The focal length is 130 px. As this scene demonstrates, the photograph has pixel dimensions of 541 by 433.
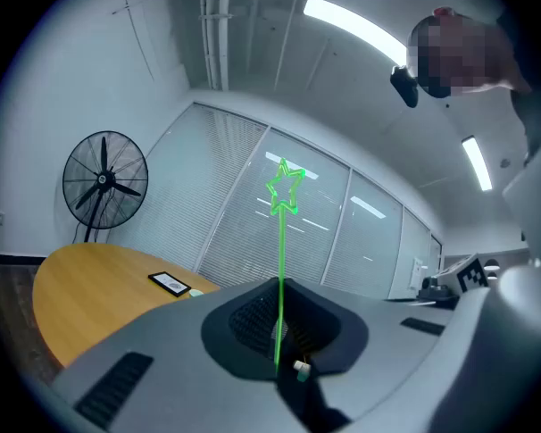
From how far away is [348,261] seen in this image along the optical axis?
4.023 feet

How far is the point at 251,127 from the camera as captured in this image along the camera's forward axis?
53.67 inches

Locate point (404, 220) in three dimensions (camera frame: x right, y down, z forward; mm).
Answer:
(1973, 73, 1465)

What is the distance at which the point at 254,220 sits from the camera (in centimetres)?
119.1

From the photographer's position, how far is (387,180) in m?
1.542

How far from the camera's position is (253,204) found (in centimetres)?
121.6

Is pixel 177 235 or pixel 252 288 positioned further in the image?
pixel 177 235

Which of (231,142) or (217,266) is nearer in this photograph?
(217,266)

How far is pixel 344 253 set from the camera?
123.5cm

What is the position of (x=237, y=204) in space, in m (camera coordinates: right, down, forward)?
(-0.294, -0.112, 1.199)

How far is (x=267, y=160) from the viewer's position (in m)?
1.316

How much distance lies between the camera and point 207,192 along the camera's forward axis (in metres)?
1.168

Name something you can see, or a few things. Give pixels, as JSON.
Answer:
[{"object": "green star stick", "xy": [282, 245]}]

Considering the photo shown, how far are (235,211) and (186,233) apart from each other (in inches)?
18.78

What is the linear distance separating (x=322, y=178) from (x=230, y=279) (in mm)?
1347

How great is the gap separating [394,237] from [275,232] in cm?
161.5

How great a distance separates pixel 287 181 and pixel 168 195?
3.795 ft

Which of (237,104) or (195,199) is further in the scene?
(237,104)
